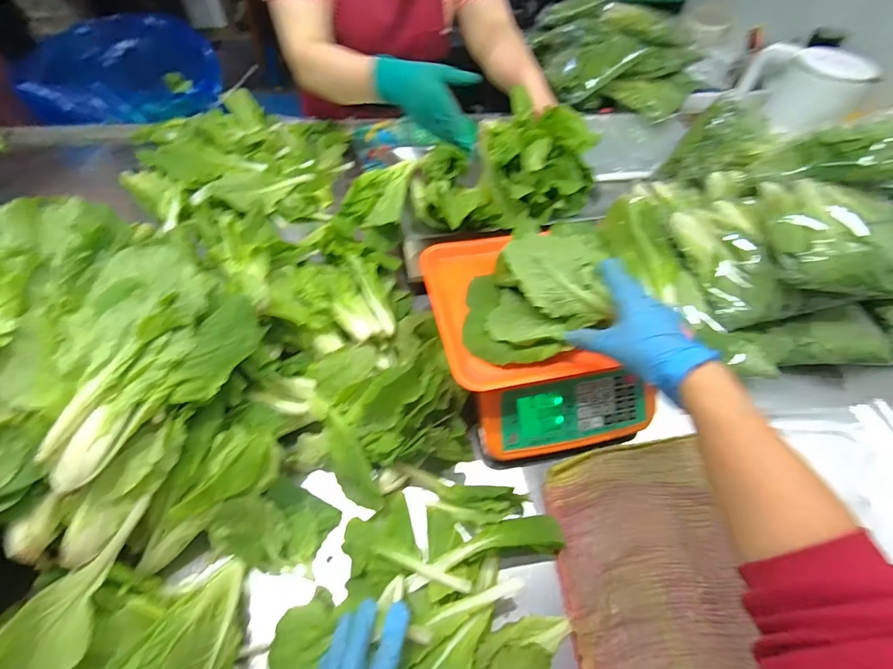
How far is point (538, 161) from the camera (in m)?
0.592
